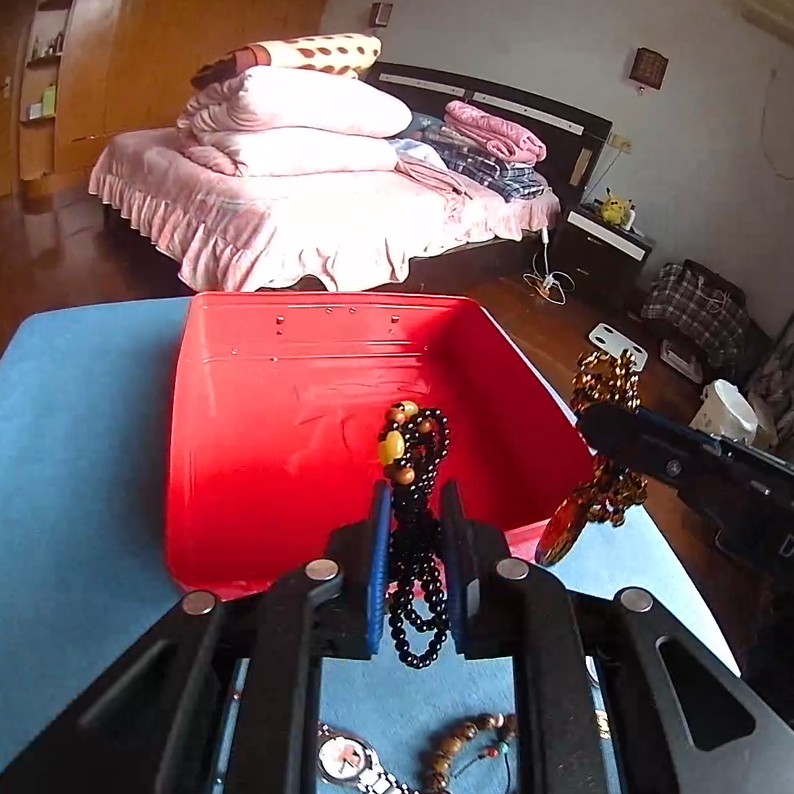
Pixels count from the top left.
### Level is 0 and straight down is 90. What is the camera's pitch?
about 41°

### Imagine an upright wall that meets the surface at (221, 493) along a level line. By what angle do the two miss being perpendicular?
about 3°

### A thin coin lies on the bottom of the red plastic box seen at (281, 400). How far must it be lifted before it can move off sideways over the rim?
about 6.2 cm

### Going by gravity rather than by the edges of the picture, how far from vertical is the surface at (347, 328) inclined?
about 2°

